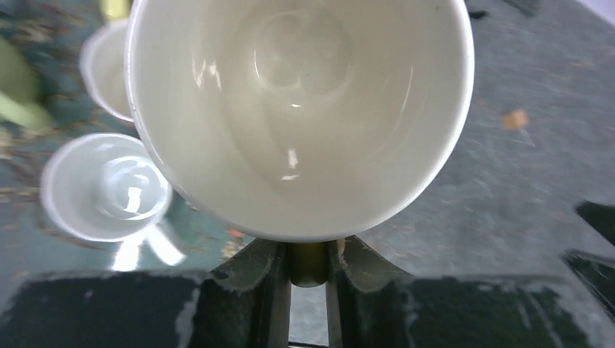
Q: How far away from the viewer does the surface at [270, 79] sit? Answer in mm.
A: ~114 mm
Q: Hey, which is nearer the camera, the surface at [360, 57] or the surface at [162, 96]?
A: the surface at [162, 96]
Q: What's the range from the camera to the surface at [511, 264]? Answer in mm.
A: ~508 mm
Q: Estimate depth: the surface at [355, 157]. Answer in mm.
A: ~101 mm
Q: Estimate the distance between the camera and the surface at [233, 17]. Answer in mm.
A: ~99 mm
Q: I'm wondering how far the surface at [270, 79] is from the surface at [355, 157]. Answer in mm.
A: ~44 mm
